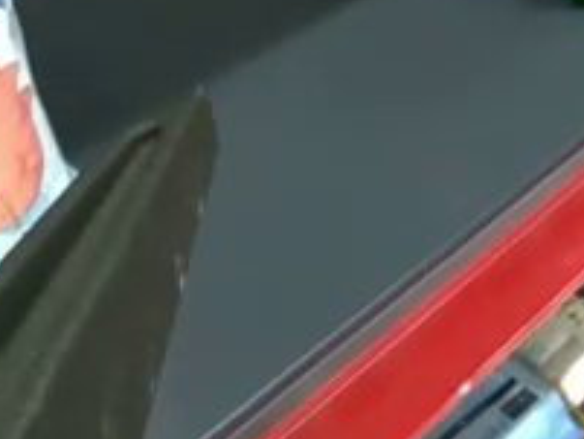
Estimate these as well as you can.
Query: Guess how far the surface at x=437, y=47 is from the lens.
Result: 414 millimeters.
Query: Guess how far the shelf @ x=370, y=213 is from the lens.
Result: 347 millimeters.
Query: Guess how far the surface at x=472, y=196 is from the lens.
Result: 343 millimeters.
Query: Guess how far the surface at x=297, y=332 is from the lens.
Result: 315 millimeters.
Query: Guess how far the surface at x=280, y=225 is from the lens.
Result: 352 millimeters.
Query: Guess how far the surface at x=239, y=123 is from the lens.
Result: 399 millimeters.
